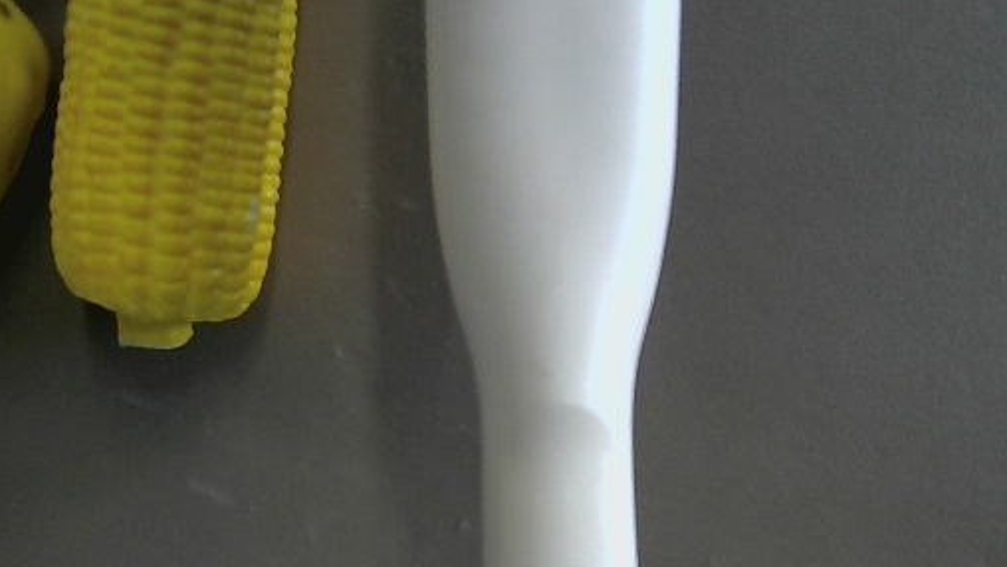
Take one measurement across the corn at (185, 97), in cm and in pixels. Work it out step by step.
True size ≈ 5.2 cm
Opposite edges: (60, 85), (287, 107)
Size in pixels = √((287 − 60)² + (107 − 85)²) = 228 px
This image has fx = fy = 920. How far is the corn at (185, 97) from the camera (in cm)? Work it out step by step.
Distance = focal length × true size ÷ size in pixels = 920 × 5.2 ÷ 228 = 21.0 cm
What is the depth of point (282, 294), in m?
0.25
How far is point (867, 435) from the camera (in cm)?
22.9
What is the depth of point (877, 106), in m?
0.22
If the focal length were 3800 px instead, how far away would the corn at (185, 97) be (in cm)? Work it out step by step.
Distance = focal length × true size ÷ size in pixels = 3800 × 5.2 ÷ 228 = 86.7 cm
